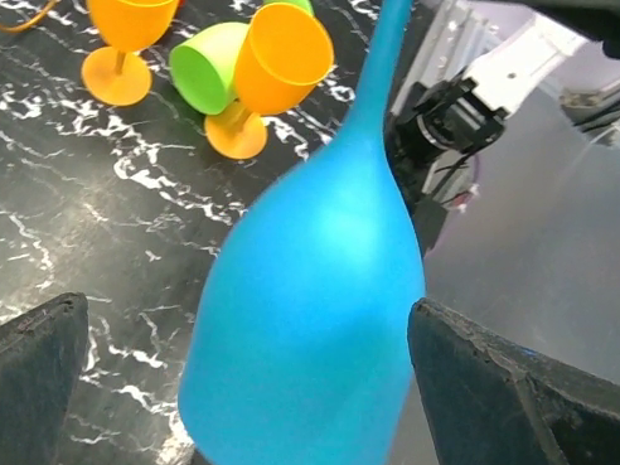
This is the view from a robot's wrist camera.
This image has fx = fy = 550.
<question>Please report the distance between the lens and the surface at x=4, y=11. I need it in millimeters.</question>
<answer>556 millimeters.</answer>
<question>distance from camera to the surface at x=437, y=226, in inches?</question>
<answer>28.1 inches.</answer>
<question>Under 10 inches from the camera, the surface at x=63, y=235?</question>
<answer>No.</answer>
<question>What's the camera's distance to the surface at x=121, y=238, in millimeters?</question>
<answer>537 millimeters.</answer>
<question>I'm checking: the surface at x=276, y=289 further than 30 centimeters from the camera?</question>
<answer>No.</answer>
